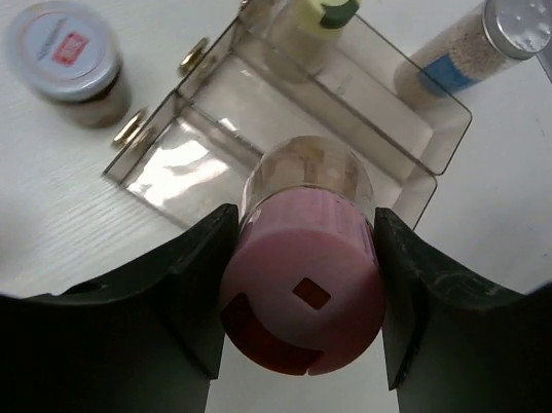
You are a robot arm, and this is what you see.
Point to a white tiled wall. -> I can't answer that: there isn't a white tiled wall in the photo.
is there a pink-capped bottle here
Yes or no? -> Yes
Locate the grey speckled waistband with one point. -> I'd need a view that shows the grey speckled waistband, and this one doesn't.
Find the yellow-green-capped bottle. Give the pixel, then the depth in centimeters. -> (321, 3), 29.8 cm
